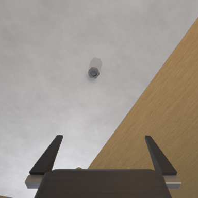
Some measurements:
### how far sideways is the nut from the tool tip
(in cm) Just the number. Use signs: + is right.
-3.2

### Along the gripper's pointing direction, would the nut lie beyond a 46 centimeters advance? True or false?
False

